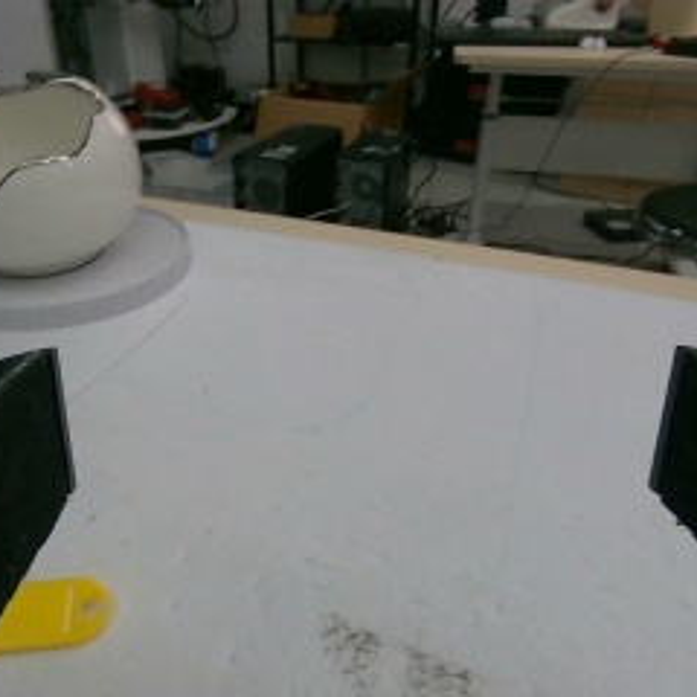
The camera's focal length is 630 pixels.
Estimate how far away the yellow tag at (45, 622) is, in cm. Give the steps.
True size ≈ 2.0 cm
Opposite edges: (42, 583), (48, 647)
Apparent size = √((48 - 42)² + (647 - 583)²) = 64 px
Distance = focal length · true size / apparent size = 630 · 2.0 / 64 = 19.7 cm
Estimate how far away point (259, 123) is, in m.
2.570
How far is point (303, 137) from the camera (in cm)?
181.7
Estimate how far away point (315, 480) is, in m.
0.256
